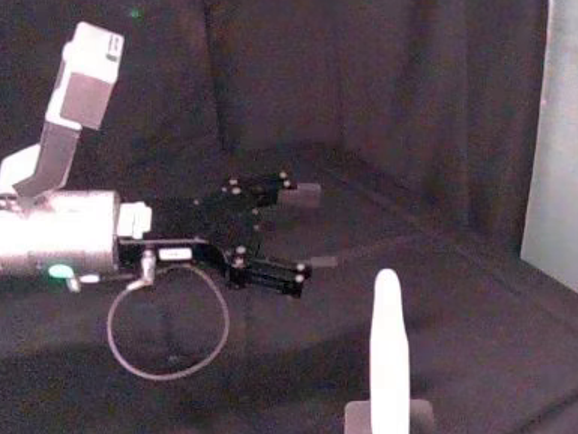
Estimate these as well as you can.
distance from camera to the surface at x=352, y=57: 87 centimetres
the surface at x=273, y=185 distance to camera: 47 centimetres
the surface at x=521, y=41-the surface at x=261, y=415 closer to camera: the surface at x=261, y=415
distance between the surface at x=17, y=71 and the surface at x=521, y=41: 69 centimetres
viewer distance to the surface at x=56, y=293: 57 centimetres
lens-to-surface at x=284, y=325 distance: 52 centimetres
